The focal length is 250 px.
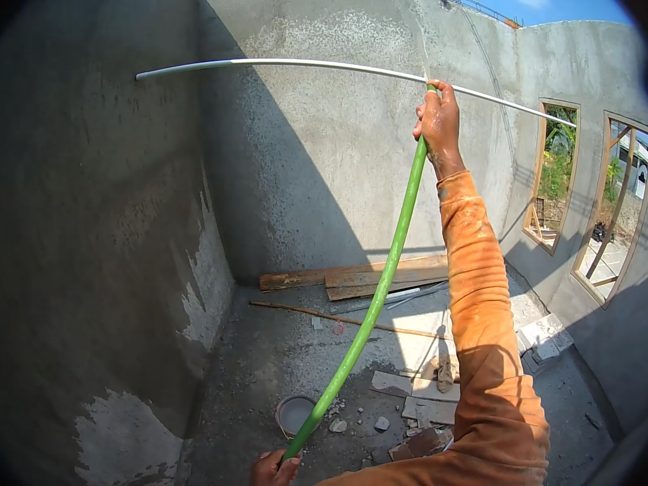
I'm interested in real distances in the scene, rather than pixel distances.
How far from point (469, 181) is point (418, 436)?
1.631 meters

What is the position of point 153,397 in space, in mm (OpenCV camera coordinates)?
(-884, 803, 881)

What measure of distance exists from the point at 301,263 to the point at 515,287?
8.540ft

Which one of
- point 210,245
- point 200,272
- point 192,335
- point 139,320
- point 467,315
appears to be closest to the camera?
point 467,315

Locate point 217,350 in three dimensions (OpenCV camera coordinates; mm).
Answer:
(-891, 908, 1821)

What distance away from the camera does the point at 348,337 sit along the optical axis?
199.6 cm

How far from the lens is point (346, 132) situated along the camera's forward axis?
195.5 centimetres

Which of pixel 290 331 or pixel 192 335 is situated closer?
pixel 192 335

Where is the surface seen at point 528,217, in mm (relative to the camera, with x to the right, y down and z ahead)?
(2409, -298, 2181)

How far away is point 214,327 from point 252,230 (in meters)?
0.964

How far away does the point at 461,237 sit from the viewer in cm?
32.6

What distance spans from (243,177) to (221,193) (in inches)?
9.72

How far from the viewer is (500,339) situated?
0.763 ft

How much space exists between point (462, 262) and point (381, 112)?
1.985 meters

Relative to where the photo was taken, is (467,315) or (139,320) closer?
(467,315)

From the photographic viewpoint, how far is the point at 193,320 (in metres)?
1.527

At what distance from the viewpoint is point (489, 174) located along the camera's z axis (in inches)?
90.23

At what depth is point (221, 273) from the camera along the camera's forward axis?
7.003 feet

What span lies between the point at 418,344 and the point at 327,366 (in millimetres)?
797

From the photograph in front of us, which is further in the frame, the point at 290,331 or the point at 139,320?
the point at 290,331

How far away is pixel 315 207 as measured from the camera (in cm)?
225.6

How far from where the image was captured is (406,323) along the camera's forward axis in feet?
6.950

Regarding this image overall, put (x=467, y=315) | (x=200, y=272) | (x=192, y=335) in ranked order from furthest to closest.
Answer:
(x=200, y=272), (x=192, y=335), (x=467, y=315)
